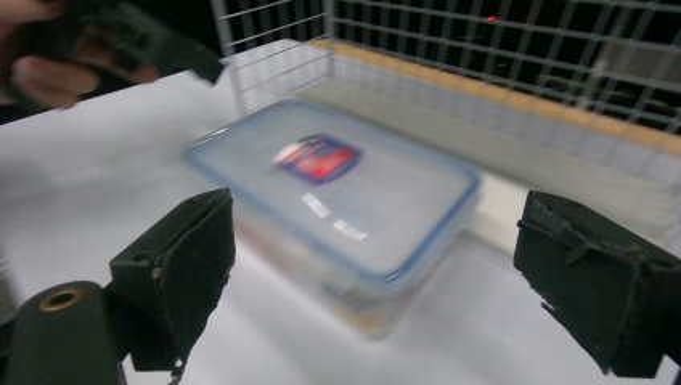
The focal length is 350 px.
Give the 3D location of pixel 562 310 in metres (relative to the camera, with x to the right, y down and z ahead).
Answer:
(0.049, 0.026, 0.076)

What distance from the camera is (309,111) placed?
0.976ft

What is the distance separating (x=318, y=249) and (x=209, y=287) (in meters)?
0.106

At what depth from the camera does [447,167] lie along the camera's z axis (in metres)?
0.234

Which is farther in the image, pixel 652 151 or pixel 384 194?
pixel 652 151

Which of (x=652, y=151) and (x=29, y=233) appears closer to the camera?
(x=29, y=233)

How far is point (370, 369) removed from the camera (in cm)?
20.1

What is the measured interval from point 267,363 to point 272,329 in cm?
2.1

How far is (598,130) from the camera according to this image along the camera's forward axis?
0.384m

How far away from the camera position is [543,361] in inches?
7.97

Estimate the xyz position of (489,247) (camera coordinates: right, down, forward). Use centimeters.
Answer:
(11.3, 4.2, 26.5)

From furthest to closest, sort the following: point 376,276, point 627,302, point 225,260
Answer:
point 376,276 → point 225,260 → point 627,302

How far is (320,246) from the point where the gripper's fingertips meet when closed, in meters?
0.077

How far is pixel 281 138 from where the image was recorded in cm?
26.5

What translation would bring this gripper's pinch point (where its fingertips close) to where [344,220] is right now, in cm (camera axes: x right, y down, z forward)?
(-0.6, 1.0, 8.5)

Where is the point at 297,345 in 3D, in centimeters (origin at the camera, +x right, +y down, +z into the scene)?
(-2.6, 9.4, 21.2)

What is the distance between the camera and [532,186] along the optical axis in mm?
304

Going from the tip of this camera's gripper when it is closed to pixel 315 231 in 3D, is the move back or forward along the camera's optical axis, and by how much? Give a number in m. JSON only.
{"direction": "forward", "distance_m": 0.079}

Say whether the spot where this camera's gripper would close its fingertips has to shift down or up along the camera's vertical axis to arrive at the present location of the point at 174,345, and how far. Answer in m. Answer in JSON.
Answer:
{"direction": "down", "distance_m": 0.022}

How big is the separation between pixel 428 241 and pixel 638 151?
311mm

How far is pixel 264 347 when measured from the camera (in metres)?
0.212

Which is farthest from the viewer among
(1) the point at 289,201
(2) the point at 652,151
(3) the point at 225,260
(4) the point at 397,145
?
(2) the point at 652,151

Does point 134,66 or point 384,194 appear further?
point 134,66

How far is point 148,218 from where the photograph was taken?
0.979 ft

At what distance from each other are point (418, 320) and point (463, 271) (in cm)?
5.4

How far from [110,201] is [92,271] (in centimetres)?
8.3

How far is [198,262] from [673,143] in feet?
1.553
